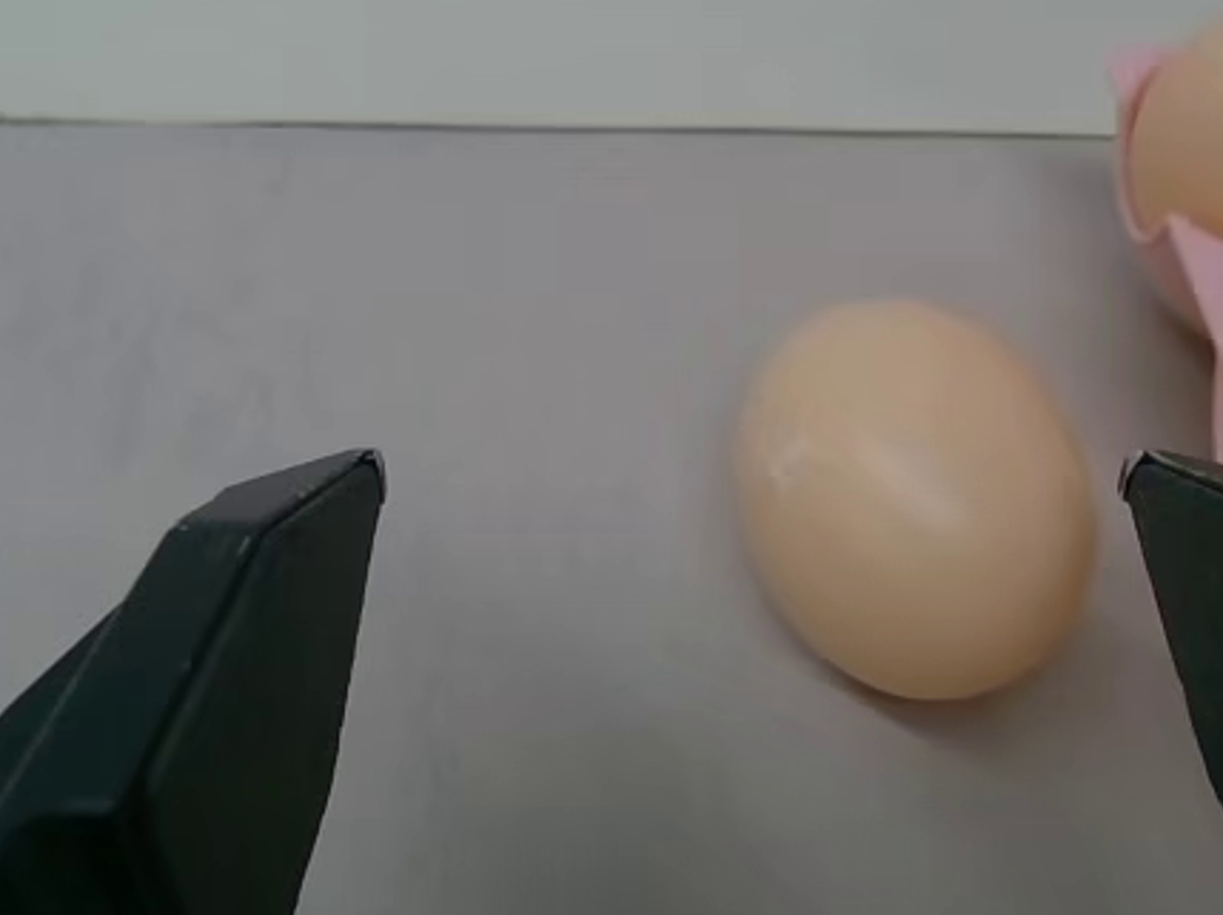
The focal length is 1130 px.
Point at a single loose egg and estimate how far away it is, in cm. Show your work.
Position in the image: (913, 497)
Endpoints: (820, 316), (1005, 685)
Span in pixels = √((1005 - 820)² + (685 - 316)²) = 413 px
Physical span ≈ 4.8 cm
Distance from the camera = focal length × physical span / span in pixels = 1130 × 4.8 / 413 = 13.1 cm
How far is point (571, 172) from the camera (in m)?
0.193
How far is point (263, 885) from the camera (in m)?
0.072
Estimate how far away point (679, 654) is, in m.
0.142
